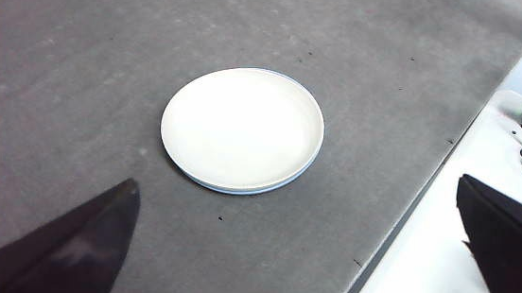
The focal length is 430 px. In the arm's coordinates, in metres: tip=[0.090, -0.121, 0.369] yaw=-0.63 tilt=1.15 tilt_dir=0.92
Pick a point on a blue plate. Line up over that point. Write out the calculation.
Blue plate: pixel (238, 189)
Where the gripper would land: below the image
Error right in the image ≈ -0.060 m
Error up in the image ≈ 0.203 m
Image right, in the arm's axes = (cos(yaw), sin(yaw)) = (cos(-0.63), sin(-0.63)) = (0.808, -0.589)
Image up, in the arm's axes = (-sin(yaw), cos(yaw)) = (0.589, 0.808)
Move = error right × image right + error up × image up = -0.060 × (0.808, -0.589) + 0.203 × (0.589, 0.808) = (0.071, 0.199) m
Goal = tip + move = (0.090, -0.121) + (0.071, 0.199) = (0.161, 0.078) m
Length of the move = √(0.071² + 0.199²) = 0.211 m
Lined up before the move (within 0.02 m)? 0.211 ≥ 0.02, so no
